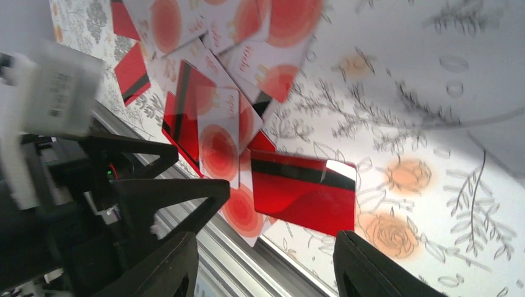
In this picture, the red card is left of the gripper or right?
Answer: Right.
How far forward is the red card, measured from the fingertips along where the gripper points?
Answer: 88 mm.
